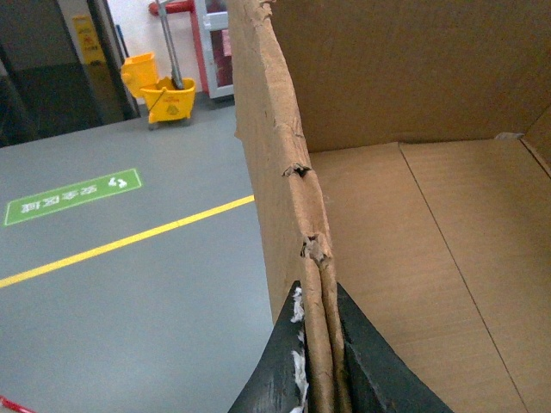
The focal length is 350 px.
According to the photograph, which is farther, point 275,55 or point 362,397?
point 275,55

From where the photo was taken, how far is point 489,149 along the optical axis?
1.226ft

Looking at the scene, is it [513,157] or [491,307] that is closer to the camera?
[491,307]

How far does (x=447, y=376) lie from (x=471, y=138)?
0.832 ft

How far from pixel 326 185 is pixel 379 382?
278 millimetres

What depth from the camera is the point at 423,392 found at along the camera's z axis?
62 millimetres

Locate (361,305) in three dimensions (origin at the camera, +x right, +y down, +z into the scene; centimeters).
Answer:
(6.1, 7.2, 27.3)

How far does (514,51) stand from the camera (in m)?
0.28

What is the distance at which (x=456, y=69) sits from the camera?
0.945 feet

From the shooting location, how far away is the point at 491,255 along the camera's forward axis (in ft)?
1.00

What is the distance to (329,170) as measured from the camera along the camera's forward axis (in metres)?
0.34

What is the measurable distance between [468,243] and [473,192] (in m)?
0.06

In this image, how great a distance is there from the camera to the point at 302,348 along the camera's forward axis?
0.07 m

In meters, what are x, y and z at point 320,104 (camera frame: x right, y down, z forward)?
(0.032, -0.095, 0.300)

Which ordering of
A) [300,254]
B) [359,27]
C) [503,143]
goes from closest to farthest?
[300,254] < [359,27] < [503,143]

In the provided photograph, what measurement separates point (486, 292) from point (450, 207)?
0.09 metres

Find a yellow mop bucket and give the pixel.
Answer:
(164,90)

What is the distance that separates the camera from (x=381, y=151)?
1.182 feet
